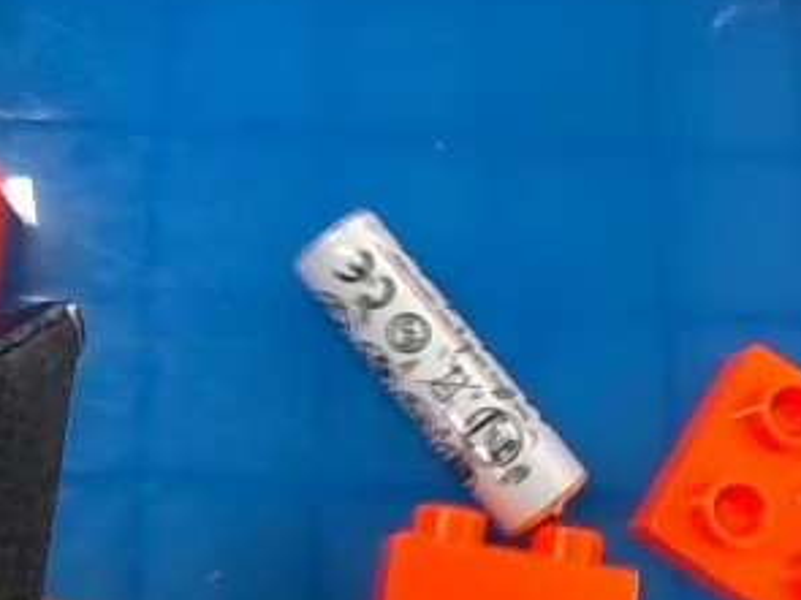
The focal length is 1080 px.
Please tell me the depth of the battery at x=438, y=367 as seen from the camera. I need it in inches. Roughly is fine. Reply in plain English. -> Looking through the camera, the battery at x=438, y=367 is about 6 inches away.
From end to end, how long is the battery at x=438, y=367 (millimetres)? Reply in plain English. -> The overall length of the battery at x=438, y=367 works out to 50 millimetres.
